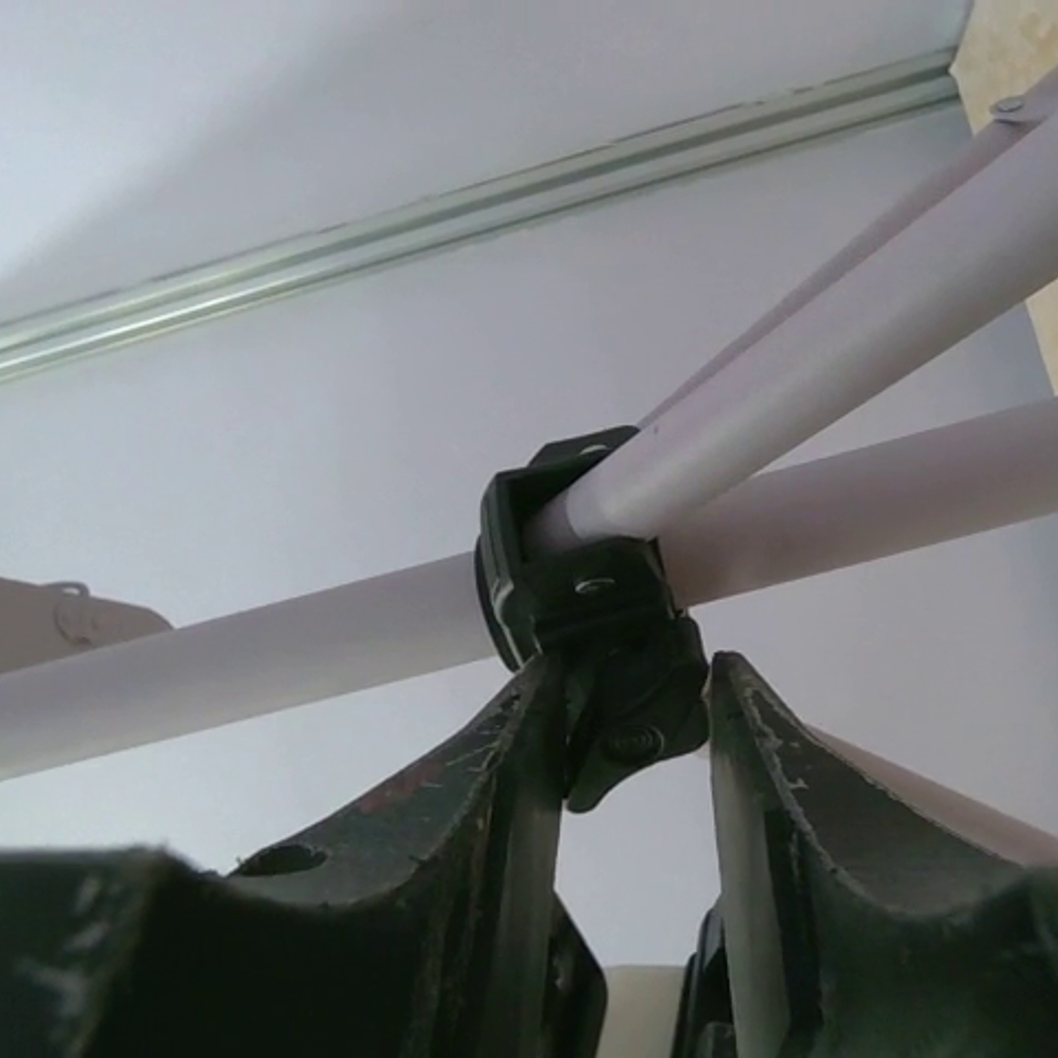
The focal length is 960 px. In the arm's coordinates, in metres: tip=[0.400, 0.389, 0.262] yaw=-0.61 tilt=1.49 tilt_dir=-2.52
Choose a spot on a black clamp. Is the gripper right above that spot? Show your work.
Black clamp: pixel (576, 605)
Spot straight below the gripper: right of the picture
Offset right in the picture ≈ -0.016 m
Offset up in the picture ≈ 0.005 m
Picture right, in the arm's axes = (cos(yaw), sin(yaw)) = (cos(-0.61), sin(-0.61)) = (0.820, -0.573)
Picture up, in the arm's axes = (-sin(yaw), cos(yaw)) = (0.573, 0.820)
Move = offset right * picture right + offset up * picture up = -0.016 * (0.820, -0.573) + 0.005 * (0.573, 0.820) = (-0.010, 0.013) m
Target = tip + move = (0.400, 0.389) + (-0.010, 0.013) = (0.390, 0.402) m
Distance to move = sqrt((-0.010)^2 + 0.013^2) = 0.016 m
Lined up (within 0.02 m)? 0.016 < 0.02, so yes
